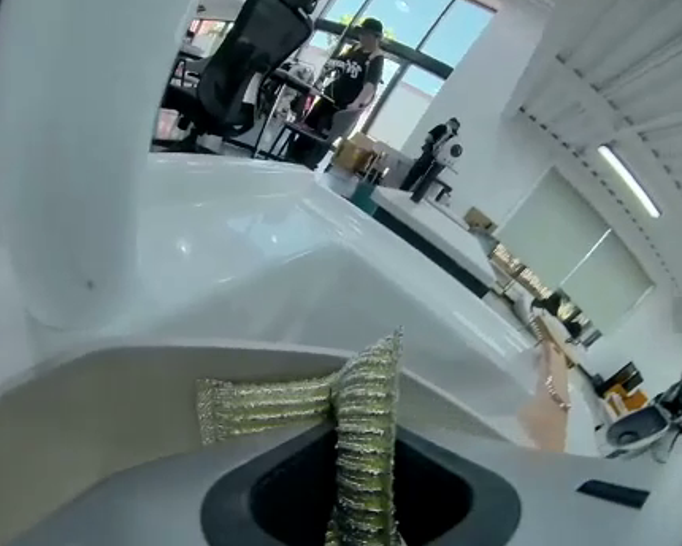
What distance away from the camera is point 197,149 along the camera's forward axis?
1.237 metres

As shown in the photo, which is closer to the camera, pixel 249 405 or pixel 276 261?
pixel 249 405

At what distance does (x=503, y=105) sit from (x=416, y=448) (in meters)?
5.005

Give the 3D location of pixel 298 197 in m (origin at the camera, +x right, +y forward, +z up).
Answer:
(-0.042, 0.236, 0.075)

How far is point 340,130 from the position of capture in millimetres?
1965

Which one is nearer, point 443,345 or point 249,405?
point 249,405

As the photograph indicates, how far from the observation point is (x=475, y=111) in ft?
11.034

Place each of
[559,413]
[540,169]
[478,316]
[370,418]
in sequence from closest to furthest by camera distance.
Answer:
[370,418], [559,413], [478,316], [540,169]

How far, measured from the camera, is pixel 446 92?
135.55 inches

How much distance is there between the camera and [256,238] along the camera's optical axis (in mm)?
163

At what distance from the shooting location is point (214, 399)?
0.101 meters

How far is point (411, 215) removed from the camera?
0.614 metres

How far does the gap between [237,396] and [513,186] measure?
4816mm

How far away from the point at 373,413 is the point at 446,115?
15.830 feet

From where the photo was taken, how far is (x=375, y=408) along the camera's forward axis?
3.28 inches

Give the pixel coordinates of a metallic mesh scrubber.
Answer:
(368, 449)

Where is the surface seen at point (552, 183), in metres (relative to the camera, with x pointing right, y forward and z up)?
(3.612, 3.192, 1.672)
